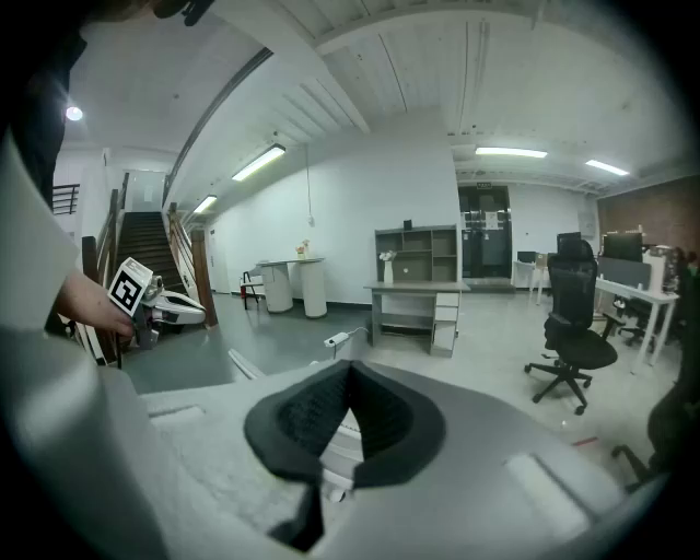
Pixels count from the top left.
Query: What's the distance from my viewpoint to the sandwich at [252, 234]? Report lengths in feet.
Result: no sandwich in view
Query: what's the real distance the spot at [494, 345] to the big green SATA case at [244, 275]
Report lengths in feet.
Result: big green SATA case not found
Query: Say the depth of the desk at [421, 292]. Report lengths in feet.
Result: 5.0
